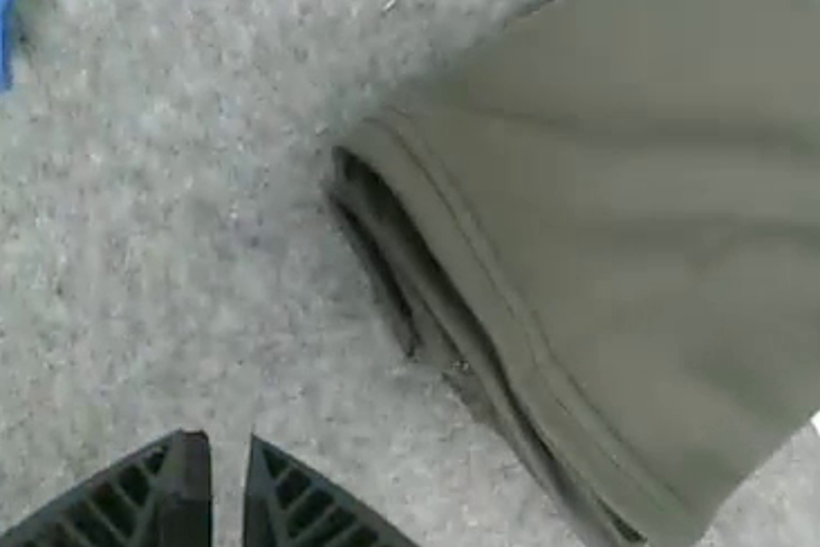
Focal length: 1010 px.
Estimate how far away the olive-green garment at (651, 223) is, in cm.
30.1
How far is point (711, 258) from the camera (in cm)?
31.0
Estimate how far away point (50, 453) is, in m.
0.273
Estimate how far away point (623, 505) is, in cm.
28.3
